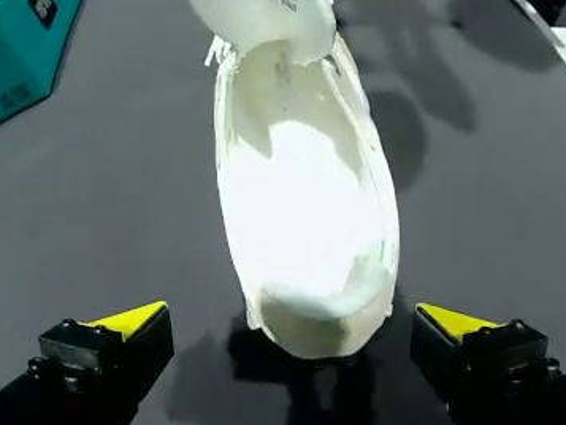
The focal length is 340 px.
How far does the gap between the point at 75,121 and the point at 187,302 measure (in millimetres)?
222

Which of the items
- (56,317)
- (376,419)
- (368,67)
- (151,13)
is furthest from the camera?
(151,13)

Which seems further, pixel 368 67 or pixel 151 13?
pixel 151 13

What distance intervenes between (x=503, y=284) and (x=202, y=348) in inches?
8.65

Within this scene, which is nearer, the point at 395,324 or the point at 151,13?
the point at 395,324

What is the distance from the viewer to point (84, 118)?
28.9 centimetres

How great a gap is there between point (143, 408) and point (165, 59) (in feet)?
1.029

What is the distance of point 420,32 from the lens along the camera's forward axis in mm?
287

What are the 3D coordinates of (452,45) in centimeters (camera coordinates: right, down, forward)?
(17.1, -16.9, 27.9)

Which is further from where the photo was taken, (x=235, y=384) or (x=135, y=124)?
(x=135, y=124)

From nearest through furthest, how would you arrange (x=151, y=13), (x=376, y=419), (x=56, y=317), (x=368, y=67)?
(x=376, y=419)
(x=56, y=317)
(x=368, y=67)
(x=151, y=13)

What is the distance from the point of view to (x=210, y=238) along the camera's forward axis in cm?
23.7

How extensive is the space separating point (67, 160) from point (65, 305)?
0.136 meters

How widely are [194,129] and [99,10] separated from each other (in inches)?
11.59

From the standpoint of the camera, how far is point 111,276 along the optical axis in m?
0.234

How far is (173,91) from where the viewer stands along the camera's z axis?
0.937 ft

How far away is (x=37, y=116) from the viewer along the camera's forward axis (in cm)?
30.0

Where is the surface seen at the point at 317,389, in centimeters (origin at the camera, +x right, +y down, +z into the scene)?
(2.1, 11.7, 19.8)

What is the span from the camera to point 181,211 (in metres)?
0.246

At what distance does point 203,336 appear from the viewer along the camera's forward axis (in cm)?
21.6

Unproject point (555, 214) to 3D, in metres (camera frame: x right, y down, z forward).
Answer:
(0.229, 0.007, 0.215)

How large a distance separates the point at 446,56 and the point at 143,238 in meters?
0.319

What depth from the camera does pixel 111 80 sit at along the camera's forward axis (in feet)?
0.990
